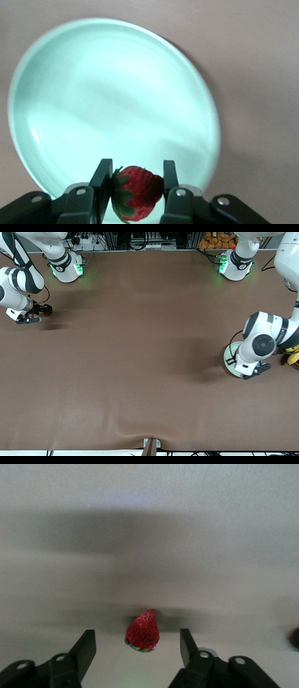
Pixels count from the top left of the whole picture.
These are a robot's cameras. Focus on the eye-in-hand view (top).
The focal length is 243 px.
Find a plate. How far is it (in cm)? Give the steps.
Location: (76, 101)
Edges: (7, 111), (214, 101)
Apparent span = sqrt((214 - 7)^2 + (111 - 101)^2) = 207 px
Real span ≈ 20.0 cm
Depth = focal length * real span / apparent span = 243 * 20.0 / 207 = 23.5 cm
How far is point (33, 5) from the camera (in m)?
0.24
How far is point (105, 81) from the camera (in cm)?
23.4
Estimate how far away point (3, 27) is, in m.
0.25
